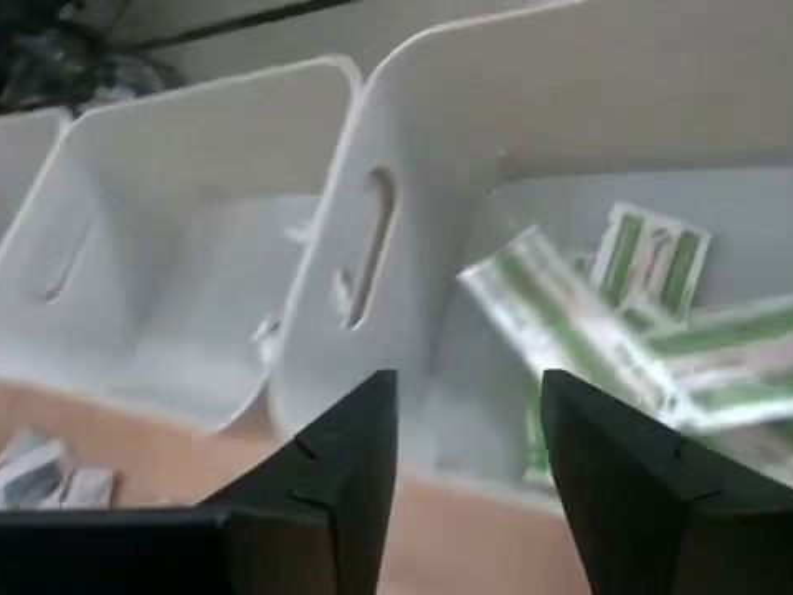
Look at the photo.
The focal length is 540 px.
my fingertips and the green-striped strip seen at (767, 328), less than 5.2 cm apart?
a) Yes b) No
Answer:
b
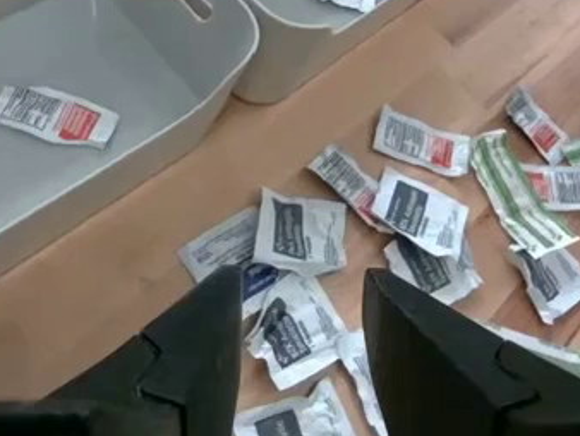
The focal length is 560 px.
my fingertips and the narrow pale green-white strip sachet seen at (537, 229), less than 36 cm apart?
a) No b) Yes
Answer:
b
